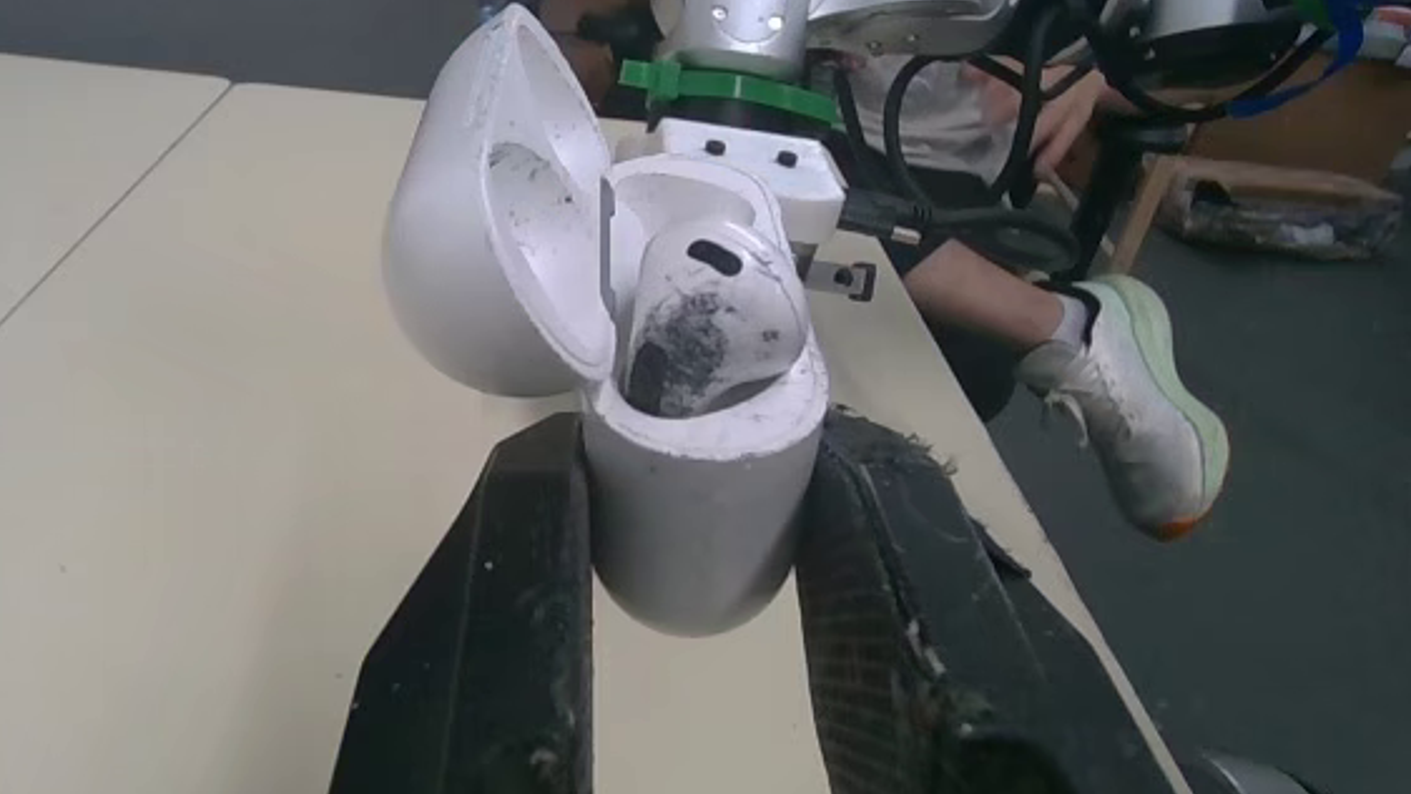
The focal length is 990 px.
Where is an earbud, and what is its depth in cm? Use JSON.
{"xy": [719, 330], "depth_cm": 8.0}
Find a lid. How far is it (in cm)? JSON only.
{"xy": [523, 209], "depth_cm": 8.6}
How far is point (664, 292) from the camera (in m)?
0.082
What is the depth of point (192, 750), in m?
0.238
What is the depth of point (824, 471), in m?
0.079
